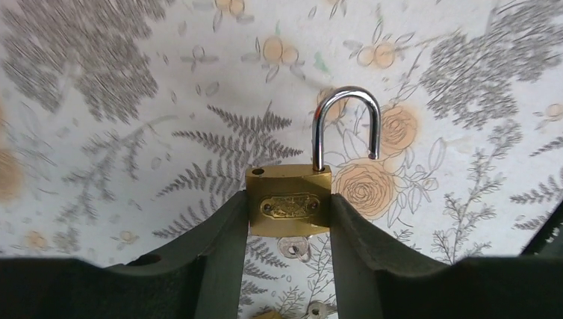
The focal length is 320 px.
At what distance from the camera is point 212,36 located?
0.177 m

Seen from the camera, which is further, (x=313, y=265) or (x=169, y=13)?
(x=313, y=265)

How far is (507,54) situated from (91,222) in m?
0.273

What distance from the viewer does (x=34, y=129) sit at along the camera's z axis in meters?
0.202

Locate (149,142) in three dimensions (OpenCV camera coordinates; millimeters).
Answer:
(-80, -10, 198)

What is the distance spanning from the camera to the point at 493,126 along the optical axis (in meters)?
0.178

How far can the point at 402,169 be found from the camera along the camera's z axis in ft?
0.626

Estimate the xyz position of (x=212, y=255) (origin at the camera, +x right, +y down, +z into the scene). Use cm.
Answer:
(-1.6, 2.3, 7.8)

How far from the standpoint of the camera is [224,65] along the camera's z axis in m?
0.181

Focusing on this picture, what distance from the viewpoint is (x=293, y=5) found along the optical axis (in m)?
0.168

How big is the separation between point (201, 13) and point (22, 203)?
175 mm

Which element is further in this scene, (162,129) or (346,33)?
(162,129)

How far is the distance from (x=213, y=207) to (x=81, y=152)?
8.9 centimetres

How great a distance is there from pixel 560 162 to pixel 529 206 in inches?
1.23

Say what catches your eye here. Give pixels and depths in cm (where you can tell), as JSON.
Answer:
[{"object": "counter", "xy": [89, 123], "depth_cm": 19.8}, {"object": "small key ring", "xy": [314, 314]}]

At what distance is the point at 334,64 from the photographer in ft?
0.576

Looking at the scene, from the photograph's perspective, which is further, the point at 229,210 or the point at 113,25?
the point at 113,25

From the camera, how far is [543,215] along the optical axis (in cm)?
19.2
